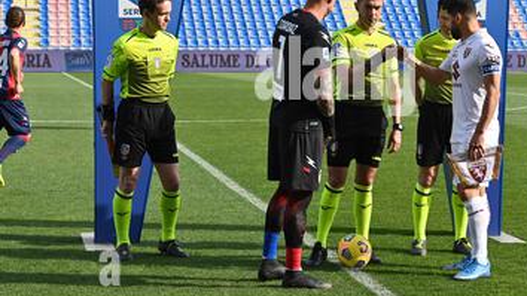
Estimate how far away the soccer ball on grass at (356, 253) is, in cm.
896.1
